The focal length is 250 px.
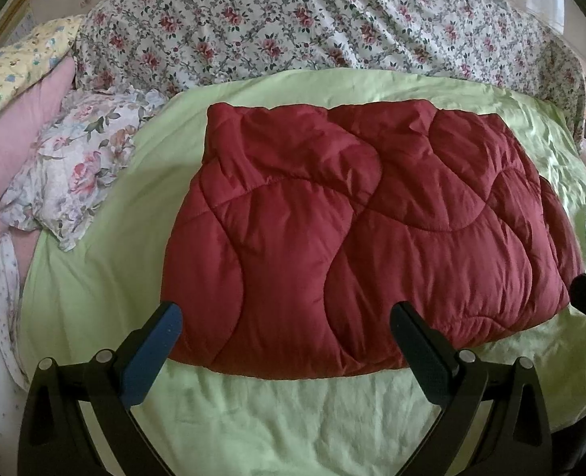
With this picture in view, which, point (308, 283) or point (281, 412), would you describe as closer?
point (308, 283)

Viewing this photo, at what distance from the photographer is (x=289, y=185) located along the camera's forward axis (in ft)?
0.733

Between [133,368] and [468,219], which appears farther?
[468,219]

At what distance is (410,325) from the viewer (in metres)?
0.089

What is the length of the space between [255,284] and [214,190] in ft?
0.328

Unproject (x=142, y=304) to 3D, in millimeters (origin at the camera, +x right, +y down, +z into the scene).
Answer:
(-188, 85, 263)

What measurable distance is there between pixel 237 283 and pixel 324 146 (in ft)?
0.505

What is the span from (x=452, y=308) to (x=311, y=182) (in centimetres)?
16.2

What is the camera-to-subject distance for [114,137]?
1.302ft

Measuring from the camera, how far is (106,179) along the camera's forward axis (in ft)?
1.272

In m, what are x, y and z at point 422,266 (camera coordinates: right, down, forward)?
(0.096, 0.022, 0.166)

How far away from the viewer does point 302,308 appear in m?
0.171

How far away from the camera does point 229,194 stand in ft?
0.725

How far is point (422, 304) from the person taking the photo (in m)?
0.156

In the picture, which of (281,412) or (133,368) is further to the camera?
(281,412)

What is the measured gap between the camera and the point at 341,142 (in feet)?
0.793

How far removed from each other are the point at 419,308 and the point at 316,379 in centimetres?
12.6

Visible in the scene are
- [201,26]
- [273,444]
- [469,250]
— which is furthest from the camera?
[201,26]

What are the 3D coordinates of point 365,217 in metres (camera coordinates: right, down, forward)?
(0.060, -0.017, 0.198)

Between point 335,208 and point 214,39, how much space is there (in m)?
0.481

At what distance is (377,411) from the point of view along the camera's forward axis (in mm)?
193

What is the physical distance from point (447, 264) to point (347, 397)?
0.513ft

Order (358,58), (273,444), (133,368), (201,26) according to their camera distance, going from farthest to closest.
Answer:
1. (358,58)
2. (201,26)
3. (273,444)
4. (133,368)
